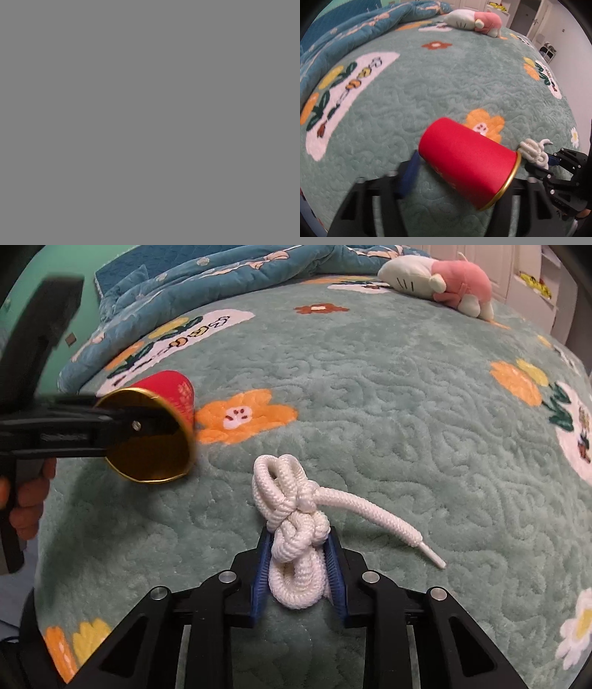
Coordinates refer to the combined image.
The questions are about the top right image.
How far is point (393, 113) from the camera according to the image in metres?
0.151

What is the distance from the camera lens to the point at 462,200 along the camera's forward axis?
0.109 meters

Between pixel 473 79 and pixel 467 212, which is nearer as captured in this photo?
pixel 467 212

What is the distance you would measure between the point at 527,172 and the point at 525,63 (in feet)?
1.178

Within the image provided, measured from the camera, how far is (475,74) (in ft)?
0.681

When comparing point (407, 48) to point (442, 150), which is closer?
point (442, 150)

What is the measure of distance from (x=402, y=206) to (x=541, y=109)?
0.306 metres

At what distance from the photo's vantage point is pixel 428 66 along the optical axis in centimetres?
20.9

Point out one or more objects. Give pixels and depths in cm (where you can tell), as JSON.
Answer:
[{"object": "rope", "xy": [533, 151]}, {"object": "red paper cup", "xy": [468, 164], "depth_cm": 7.6}, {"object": "green bedspread", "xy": [446, 87], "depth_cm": 18.4}, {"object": "rumpled blue quilt", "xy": [355, 34]}]

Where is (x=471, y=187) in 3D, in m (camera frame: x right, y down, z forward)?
(0.019, 0.044, 0.070)

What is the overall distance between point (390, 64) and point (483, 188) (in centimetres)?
27.4

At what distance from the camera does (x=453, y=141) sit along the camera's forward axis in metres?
0.088

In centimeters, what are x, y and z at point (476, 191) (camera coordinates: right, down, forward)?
(2.2, 4.6, 6.7)

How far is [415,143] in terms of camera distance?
13.5 cm

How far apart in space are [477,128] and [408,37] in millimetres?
388

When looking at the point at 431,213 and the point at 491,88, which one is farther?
the point at 491,88

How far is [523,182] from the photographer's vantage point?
6.3cm

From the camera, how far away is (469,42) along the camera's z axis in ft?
0.950
